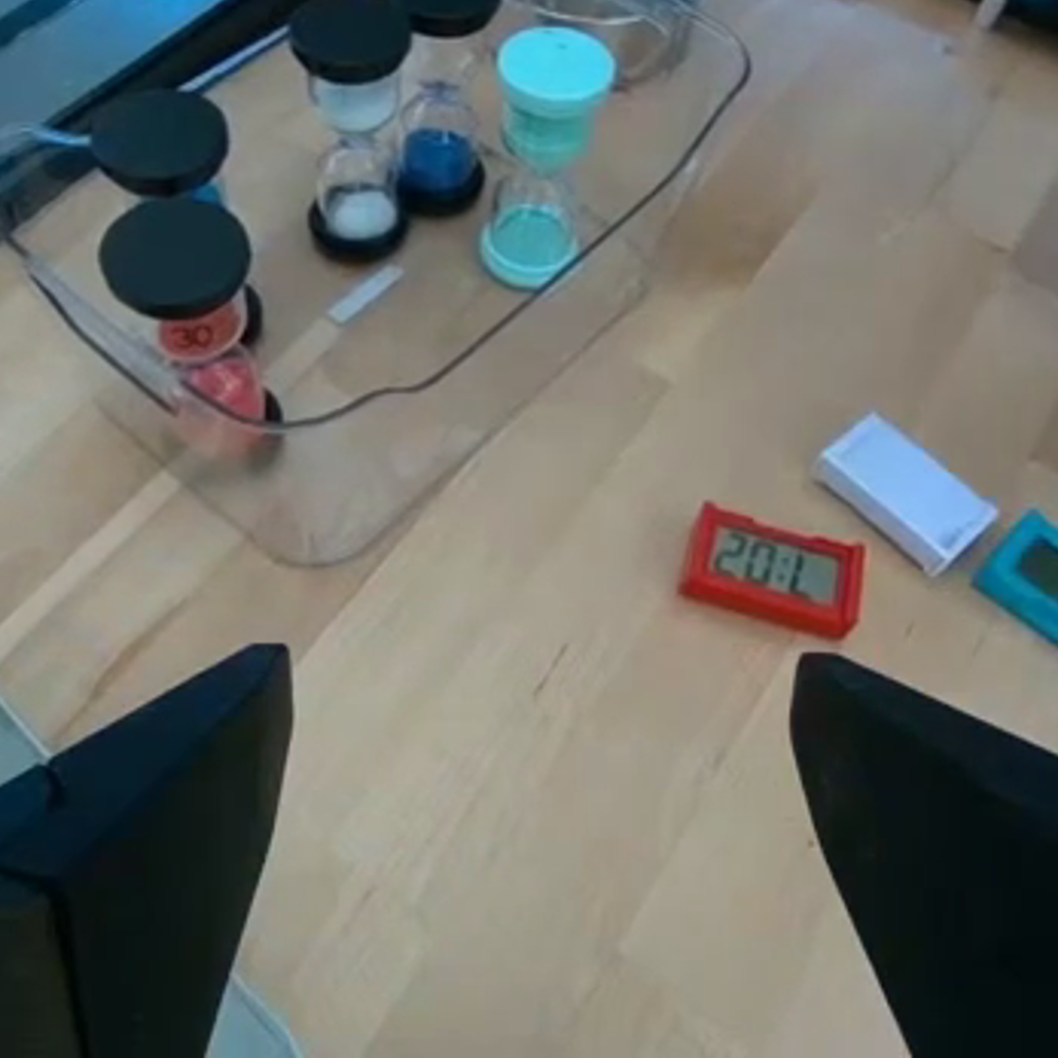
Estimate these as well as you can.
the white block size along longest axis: 62 millimetres
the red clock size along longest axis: 64 millimetres
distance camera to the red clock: 365 millimetres
